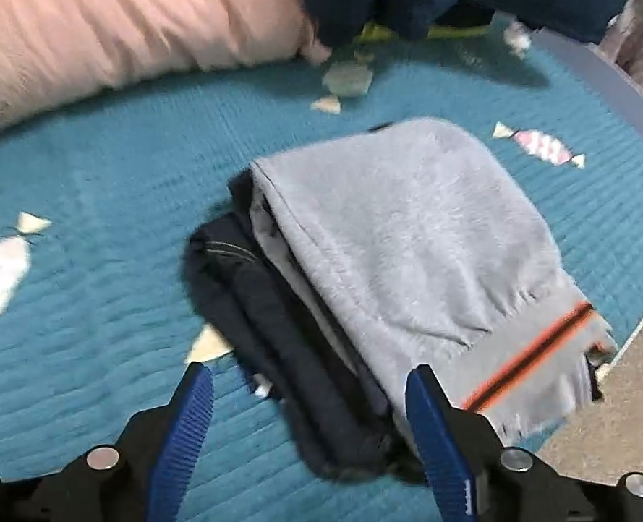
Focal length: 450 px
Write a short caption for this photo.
Folded clothes between gripper jaws on a bed
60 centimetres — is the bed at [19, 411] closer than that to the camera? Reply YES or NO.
YES
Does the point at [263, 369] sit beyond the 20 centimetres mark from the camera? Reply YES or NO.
YES
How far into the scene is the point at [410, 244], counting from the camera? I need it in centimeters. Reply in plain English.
Relative to the camera, the point at [410, 244] sits at a depth of 33.8 centimetres.
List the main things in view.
Grey garment, dark garments, teal quilted cover, pink fabric, two gripper jaws
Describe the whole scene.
A folded grey garment with an orange and black striped ribbed band lies on top of folded dark clothing, on a teal quilted cover printed with candy-like shapes. Pale pink fabric and more dark fabric sit along the top edge. Two black gripper jaws with blue ridged pads reach in from the bottom.
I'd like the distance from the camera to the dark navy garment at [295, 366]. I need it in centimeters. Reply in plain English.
The depth of the dark navy garment at [295, 366] is 30.6 centimetres.
